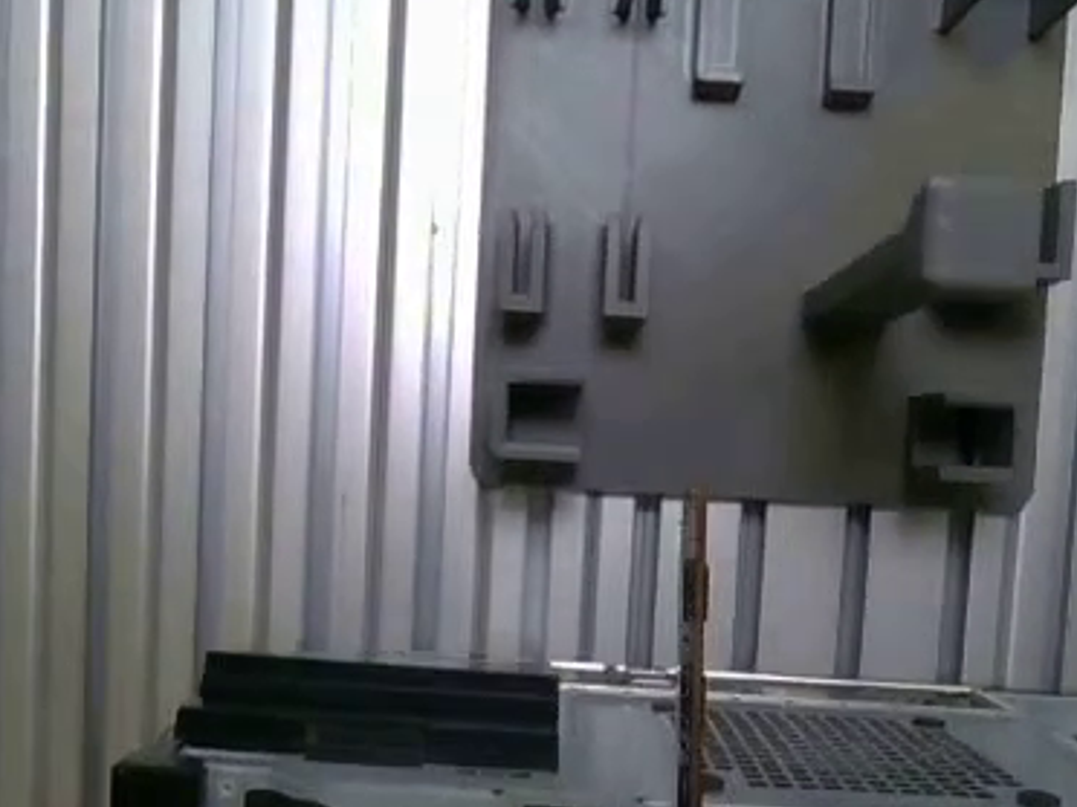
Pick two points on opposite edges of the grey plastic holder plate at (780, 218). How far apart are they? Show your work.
Real size ≈ 19.7 cm
Opposite edges: (488, 175), (1069, 201)
Size in the image = √((1069 - 488)² + (201 - 175)²) = 582 px
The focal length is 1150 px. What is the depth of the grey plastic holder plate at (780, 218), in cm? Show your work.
Depth = focal length × real size / size in the image = 1150 × 19.7 / 582 = 38.9 cm
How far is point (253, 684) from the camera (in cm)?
27.7
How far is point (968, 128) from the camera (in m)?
0.41
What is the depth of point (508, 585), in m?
0.42
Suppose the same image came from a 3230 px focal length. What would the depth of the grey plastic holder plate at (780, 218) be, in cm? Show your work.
Depth = focal length × real size / size in the image = 3230 × 19.7 / 582 = 109.3 cm
